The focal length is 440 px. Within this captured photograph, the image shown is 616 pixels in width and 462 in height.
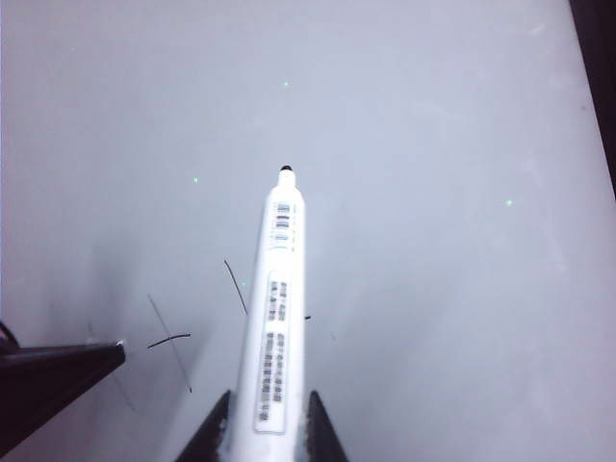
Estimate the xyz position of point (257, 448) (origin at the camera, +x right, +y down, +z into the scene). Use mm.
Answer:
(-10, 41, 82)

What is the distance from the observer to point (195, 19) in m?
0.304

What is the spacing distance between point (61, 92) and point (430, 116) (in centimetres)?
31.0

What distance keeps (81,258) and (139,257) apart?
75mm

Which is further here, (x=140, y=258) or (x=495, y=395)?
(x=140, y=258)

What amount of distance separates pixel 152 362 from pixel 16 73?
11.60 inches

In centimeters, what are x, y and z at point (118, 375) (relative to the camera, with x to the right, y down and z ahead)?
(-20.7, 15.6, 46.8)

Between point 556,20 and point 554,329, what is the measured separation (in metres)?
0.179

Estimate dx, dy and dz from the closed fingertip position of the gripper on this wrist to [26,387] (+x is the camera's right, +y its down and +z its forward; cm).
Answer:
(-13.9, 4.4, 12.9)

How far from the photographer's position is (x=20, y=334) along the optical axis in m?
0.513

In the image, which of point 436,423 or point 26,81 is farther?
point 26,81

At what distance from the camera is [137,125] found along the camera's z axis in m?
0.350

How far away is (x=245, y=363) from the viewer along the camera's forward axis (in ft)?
0.320

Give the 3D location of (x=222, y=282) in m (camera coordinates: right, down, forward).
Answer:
(-0.076, 0.044, 0.365)

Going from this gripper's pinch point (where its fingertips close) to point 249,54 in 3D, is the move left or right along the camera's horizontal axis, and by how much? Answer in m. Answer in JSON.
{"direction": "left", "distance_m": 0.034}

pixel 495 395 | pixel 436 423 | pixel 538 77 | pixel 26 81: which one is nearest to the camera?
pixel 538 77

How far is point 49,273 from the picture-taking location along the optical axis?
17.81 inches

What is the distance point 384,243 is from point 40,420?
220 mm

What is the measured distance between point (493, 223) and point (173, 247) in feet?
0.831

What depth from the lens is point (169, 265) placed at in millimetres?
382

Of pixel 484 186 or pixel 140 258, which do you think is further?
pixel 140 258

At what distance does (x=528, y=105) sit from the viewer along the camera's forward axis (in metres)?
0.240

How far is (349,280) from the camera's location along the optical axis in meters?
0.318

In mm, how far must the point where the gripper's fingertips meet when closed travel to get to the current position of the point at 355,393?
277

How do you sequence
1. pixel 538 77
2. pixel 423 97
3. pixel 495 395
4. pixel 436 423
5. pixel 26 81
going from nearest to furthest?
1. pixel 538 77
2. pixel 423 97
3. pixel 495 395
4. pixel 436 423
5. pixel 26 81

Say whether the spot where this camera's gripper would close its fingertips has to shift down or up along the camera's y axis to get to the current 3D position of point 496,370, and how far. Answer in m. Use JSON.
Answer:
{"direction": "down", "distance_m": 0.058}

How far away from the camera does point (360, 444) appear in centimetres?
37.0
